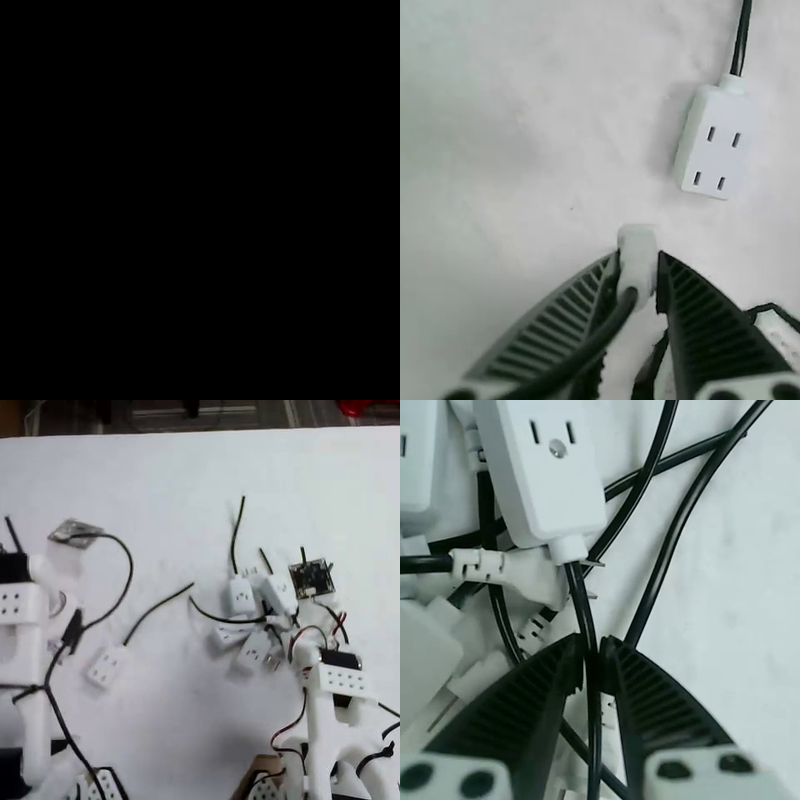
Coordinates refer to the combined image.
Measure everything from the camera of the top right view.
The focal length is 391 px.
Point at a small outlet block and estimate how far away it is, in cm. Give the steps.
Pixel: (715, 151)
Endpoints: (702, 193), (731, 76)
Apparent size = √((731 − 702)² + (193 − 76)²) = 121 px
True size ≈ 5.6 cm
Depth = focal length × true size / apparent size = 391 × 5.6 / 121 = 18.1 cm
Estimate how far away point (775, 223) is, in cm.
21.9
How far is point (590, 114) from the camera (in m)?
0.194
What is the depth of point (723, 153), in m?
0.183
